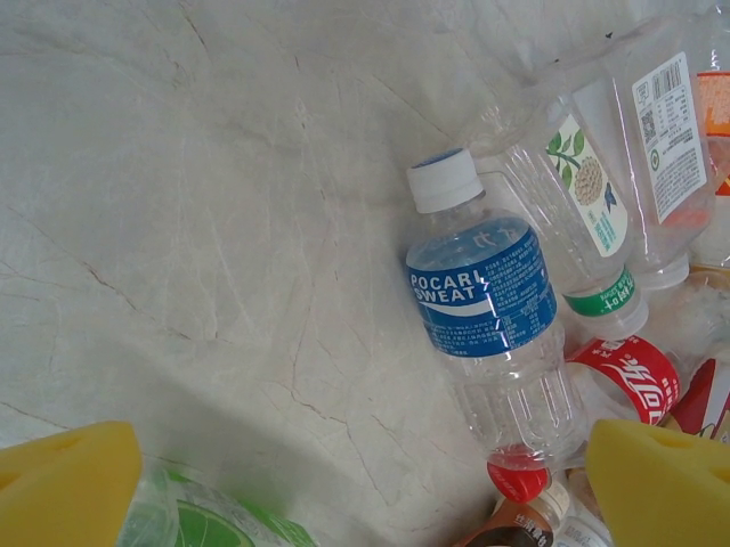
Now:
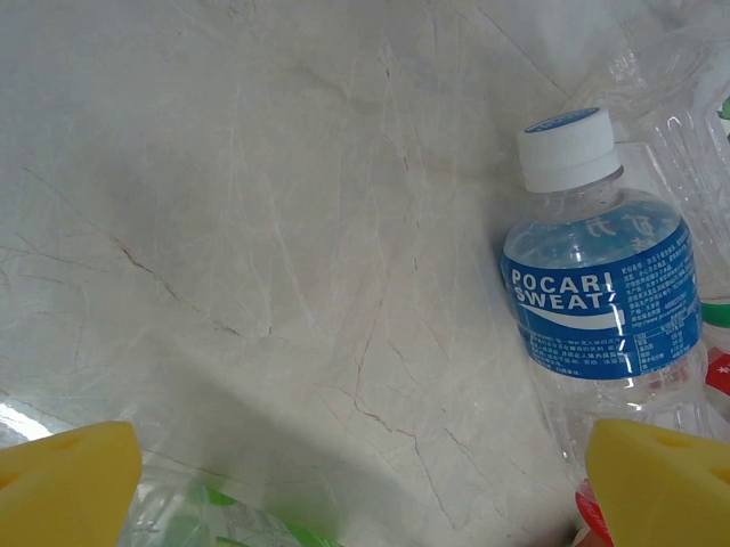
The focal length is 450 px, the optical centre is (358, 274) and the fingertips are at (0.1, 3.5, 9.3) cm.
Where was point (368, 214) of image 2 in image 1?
[294, 236]
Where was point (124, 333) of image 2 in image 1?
[92, 340]
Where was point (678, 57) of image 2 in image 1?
[523, 109]
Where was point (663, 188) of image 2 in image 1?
[520, 206]
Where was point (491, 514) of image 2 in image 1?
[419, 491]
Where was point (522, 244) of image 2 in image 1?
[418, 254]
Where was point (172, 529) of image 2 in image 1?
[137, 512]
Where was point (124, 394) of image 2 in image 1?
[93, 393]
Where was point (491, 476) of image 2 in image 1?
[416, 457]
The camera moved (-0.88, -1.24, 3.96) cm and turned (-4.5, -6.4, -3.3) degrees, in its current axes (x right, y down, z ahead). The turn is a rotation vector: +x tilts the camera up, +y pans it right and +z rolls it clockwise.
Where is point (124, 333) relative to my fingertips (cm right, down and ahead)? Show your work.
In image 1: (92, 340)
Lens distortion: small
With the camera's turn undone = (92, 340) rotated by (4.5, 6.4, 3.3) degrees = (155, 289)
Disparity in y = 289 − 333 = -44 px
Pixels from centre = 289 − 274 = 15 px
Depth = (focal length × move down − pixels from centre × move ahead) / disparity = (450 × (-1.24) − 15 × 3.96) / (-44) = (-558 − 59.4) / (-44) = -617.4 / (-44) = 14.0 cm
Right of the camera = (x − centre x) × depth / focal length = (124 − 358) × 14.0 / 450 = -7.3 cm
Down from the camera = (y − centre y) × depth / focal length = (333 − 274) × 14.0 / 450 = 1.8 cm
From the fingertips = (right, down, depth) − fingertips = (-7.3, 1.8, 14.0) − (0.1, 3.5, 9.3) = (-7.4, -1.7, 4.7) cm
Between the fingers? no
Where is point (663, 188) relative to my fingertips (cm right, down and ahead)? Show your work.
In image 1: (520, 206)
Lens distortion: small
With the camera's turn undone = (520, 206) rotated by (4.5, 6.4, 3.3) degrees = (587, 177)
Disparity in x = 587 − 663 = -76 px
Pixels from centre = 587 − 358 = 229 px
Depth = (focal length × move right − pixels from centre × move ahead) / disparity = (450 × (-0.88) − 229 × 3.96) / (-76) = (-396 − 906.84) / (-76) = -1302.84 / (-76) = 17.1 cm
Right of the camera ≈ 11.8 cm
Down from the camera ≈ -3.3 cm
From the fingertips = (right, down, depth) − fingertips = (11.8, -3.3, 17.1) − (0.1, 3.5, 9.3) = (11.7, -6.8, 7.8) cm
Between the fingers? no
